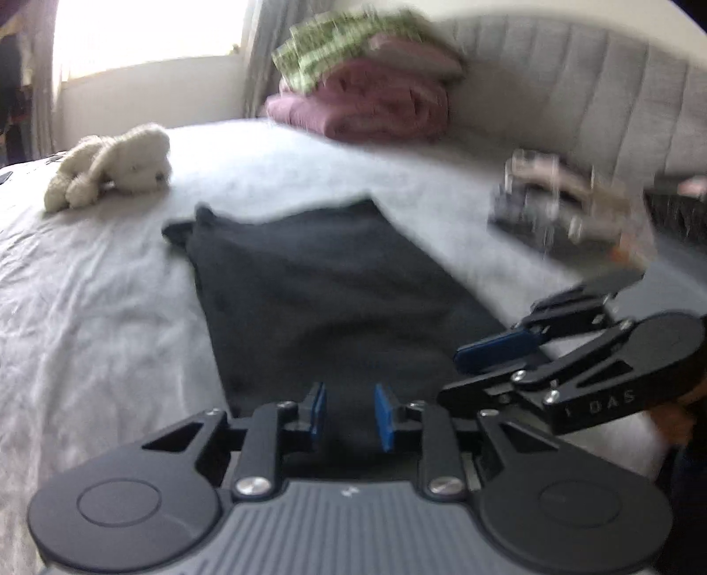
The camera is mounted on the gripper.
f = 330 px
1. Checking: how far is point (236, 304) from my camera right now?
(A) 364 mm
(B) 240 mm
(B) 240 mm
2. At what distance from the camera does point (260, 352) appear?
(A) 608 mm
(B) 295 mm
(C) 205 mm
(D) 423 mm
(C) 205 mm
3. Which is the more faraway one, point (566, 194) or point (263, 381)?
(A) point (566, 194)
(B) point (263, 381)
(A) point (566, 194)
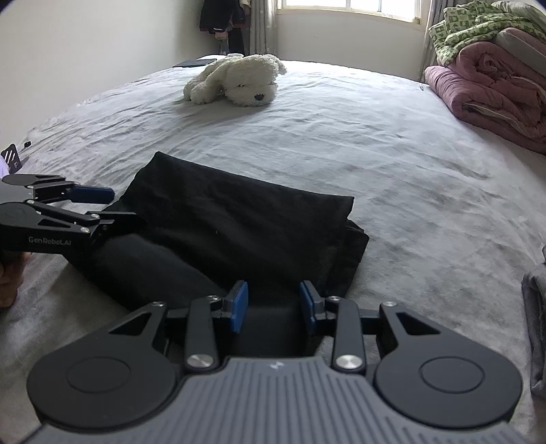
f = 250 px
4. Checking: how far is point (289, 16) from my camera right now?
(A) 3693 mm
(B) 482 mm
(C) 951 mm
(D) 1874 mm
(D) 1874 mm
5. At what distance from the camera does point (228, 62) appear?
(A) 237 mm
(B) 59 mm
(C) 474 mm
(D) 118 mm
(C) 474 mm
6. Which is the more faraway one, point (162, 127) or point (286, 62)?
(A) point (286, 62)
(B) point (162, 127)
(A) point (286, 62)
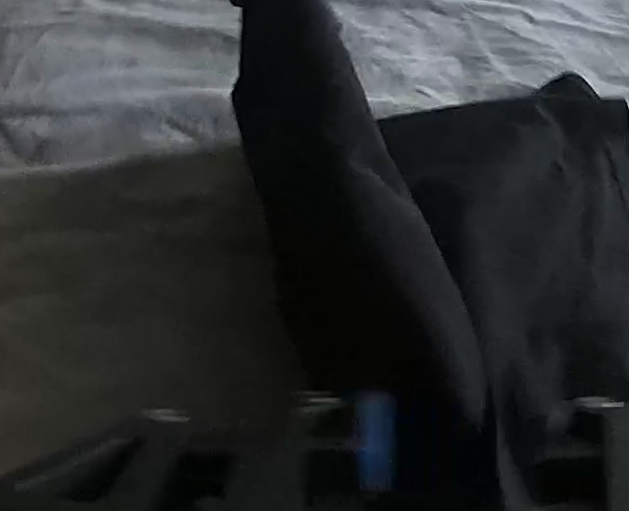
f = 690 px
7. Checking: how far is point (583, 359) from my camera right now?
(A) 395 mm
(B) 266 mm
(B) 266 mm
8. At what distance from the camera does point (265, 53) appear?
(A) 44 mm
(B) 96 mm
(C) 208 mm
(D) 20 mm
(C) 208 mm
9. Which is the more faraway one, point (258, 385) or point (301, 4)?
(A) point (301, 4)
(B) point (258, 385)
(B) point (258, 385)
